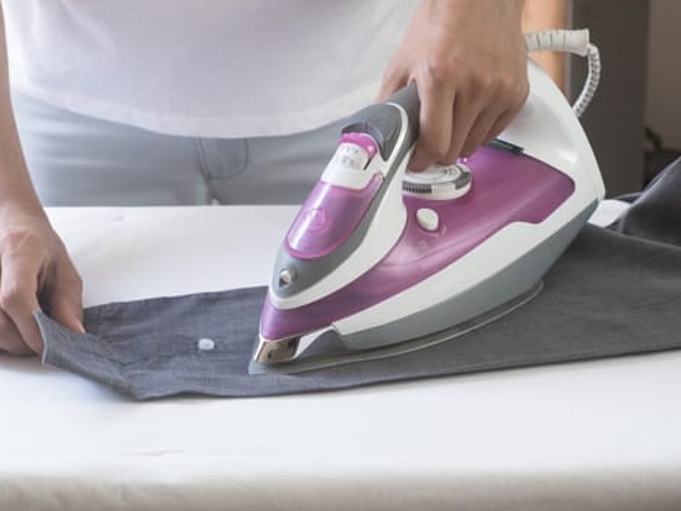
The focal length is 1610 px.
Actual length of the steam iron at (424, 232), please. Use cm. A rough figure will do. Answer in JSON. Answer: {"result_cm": 29}
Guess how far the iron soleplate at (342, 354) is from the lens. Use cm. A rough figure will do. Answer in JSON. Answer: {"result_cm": 100}
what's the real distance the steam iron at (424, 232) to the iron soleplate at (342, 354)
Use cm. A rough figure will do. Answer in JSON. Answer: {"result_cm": 10}
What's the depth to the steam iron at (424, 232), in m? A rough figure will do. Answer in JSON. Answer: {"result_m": 1.03}
